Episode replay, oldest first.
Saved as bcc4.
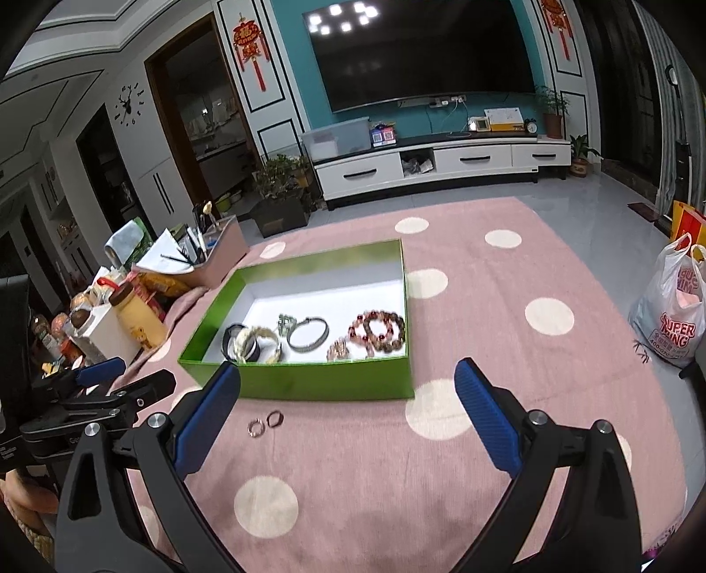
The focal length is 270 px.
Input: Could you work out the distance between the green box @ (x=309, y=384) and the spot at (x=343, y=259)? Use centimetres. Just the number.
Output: 20.0
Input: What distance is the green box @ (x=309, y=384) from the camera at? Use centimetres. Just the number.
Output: 25.4
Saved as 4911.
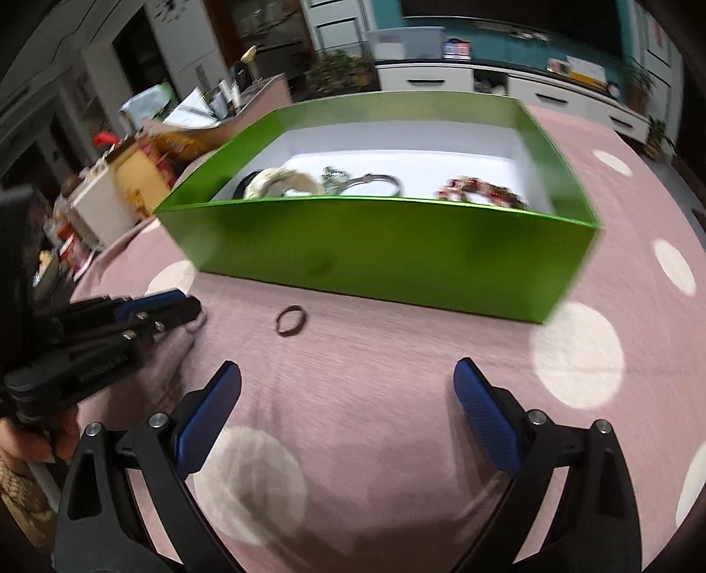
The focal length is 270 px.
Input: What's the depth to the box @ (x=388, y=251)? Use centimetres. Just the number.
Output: 12.3
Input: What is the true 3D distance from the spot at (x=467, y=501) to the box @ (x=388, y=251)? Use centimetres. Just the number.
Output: 12.3
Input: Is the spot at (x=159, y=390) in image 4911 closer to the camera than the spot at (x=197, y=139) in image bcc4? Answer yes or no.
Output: yes
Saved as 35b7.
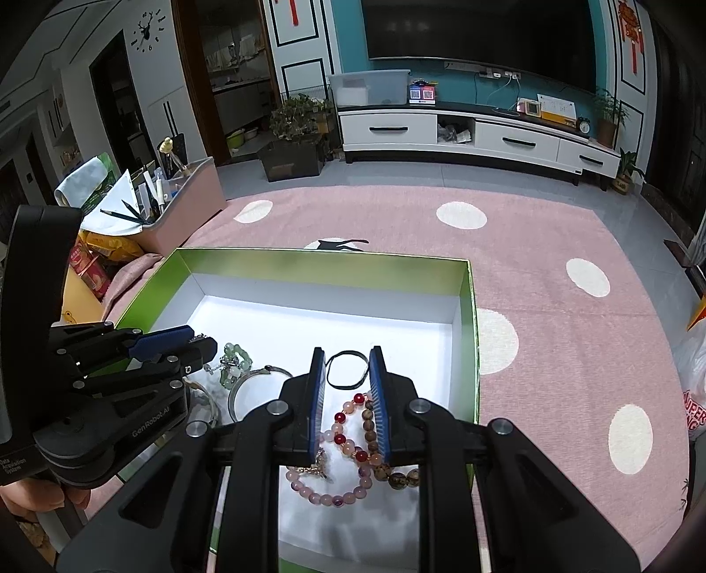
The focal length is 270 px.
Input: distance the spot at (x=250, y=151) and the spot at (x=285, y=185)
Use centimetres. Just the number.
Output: 126.9
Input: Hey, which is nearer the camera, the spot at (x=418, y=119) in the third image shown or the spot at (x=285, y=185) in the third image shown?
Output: spot at (x=418, y=119) in the third image shown
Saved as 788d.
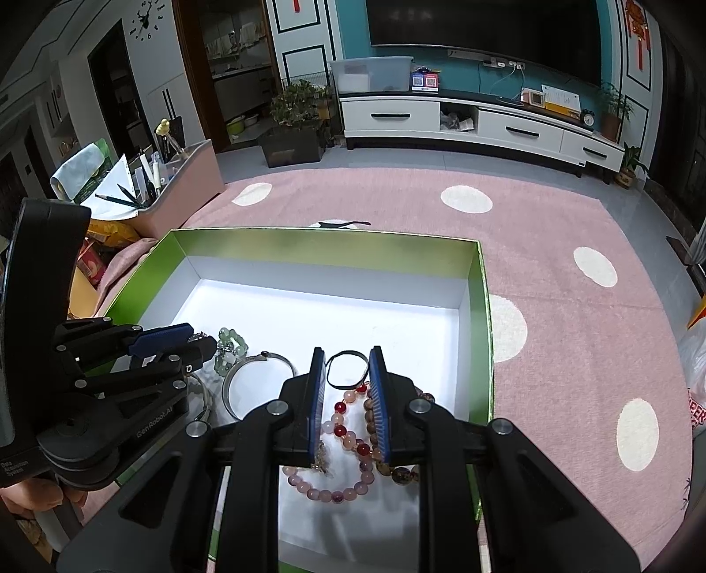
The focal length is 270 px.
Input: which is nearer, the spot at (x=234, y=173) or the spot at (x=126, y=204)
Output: spot at (x=126, y=204)
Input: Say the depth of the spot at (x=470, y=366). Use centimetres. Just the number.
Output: 14.2
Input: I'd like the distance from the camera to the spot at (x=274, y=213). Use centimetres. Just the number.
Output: 35.2
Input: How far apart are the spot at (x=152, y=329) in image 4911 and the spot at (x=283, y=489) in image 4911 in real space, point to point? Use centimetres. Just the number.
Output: 11.6
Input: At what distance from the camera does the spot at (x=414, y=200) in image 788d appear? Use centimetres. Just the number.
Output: 33.4
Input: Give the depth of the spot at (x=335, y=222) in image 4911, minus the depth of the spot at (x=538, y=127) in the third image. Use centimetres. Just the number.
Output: -101.6
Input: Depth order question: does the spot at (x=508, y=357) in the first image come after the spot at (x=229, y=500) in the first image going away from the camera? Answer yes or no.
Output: yes
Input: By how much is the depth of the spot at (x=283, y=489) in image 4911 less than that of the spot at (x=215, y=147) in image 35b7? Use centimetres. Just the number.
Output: 204.6
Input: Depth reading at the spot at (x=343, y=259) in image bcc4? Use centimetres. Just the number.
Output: 39.8
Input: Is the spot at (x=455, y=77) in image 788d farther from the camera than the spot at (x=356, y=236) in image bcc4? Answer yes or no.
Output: yes
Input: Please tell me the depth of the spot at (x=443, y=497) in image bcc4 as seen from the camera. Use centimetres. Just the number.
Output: 16.4
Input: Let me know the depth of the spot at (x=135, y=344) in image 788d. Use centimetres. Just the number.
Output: 13.2
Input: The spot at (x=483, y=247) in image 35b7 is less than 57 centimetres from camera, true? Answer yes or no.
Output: yes
